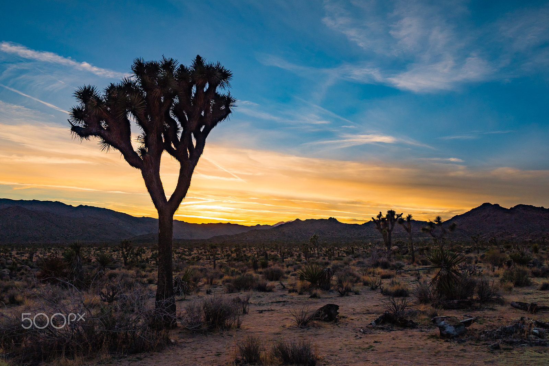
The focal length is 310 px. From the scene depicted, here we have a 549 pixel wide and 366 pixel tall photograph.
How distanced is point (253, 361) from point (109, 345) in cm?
337

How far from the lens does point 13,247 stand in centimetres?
5359

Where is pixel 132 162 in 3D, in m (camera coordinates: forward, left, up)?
(9.66, 4.34, 0.63)

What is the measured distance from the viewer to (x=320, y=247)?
190 feet

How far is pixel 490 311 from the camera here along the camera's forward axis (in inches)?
380

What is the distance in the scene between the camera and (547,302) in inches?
416

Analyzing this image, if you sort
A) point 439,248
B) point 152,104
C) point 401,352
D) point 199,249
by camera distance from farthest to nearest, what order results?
point 199,249
point 439,248
point 152,104
point 401,352

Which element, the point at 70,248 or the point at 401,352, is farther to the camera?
the point at 70,248

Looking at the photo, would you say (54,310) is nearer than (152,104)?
Yes

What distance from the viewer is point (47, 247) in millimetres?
54219

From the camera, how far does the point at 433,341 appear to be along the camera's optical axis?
24.2 feet

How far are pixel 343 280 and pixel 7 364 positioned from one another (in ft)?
47.2

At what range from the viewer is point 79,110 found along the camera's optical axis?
398 inches

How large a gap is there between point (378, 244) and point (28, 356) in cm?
5830

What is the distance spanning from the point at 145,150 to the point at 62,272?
1010 cm

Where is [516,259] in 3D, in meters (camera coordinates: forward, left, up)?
(19.73, -15.17, -4.77)

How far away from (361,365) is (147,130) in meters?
8.51

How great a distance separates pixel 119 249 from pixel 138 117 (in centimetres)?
4640

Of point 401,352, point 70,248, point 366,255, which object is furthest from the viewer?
point 366,255

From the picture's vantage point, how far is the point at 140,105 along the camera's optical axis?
31.3 feet

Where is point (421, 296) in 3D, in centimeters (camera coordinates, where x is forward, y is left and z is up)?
(1152, -537, -414)

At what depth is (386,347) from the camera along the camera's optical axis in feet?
23.9

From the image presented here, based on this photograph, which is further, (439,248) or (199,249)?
(199,249)
